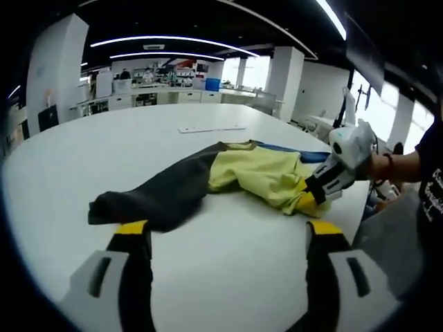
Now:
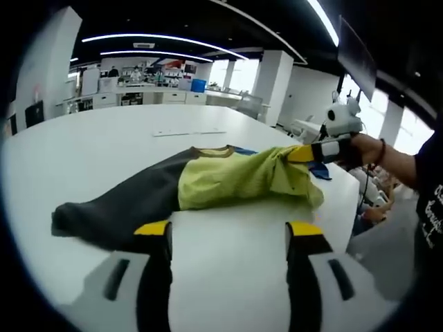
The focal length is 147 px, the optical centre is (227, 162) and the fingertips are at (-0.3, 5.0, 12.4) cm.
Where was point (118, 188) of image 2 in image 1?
[158, 177]
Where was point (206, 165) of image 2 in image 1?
[233, 157]
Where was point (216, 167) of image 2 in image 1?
[242, 159]
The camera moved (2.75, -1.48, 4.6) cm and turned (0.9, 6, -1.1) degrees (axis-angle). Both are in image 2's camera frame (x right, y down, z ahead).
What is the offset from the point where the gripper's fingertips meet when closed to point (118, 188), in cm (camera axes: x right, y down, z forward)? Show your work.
In image 1: (158, 177)
Lens distortion: too large to triangulate
Depth ≈ 21.4 cm
Right of the camera ≈ -20.1 cm
Down from the camera ≈ 4.8 cm
Offset = (right, down, depth) - fingertips = (-20.1, 4.8, 21.4) - (-0.3, 5.0, 12.4) = (-19.8, -0.2, 9.0) cm
If I closed now, would that point be between the fingertips? no
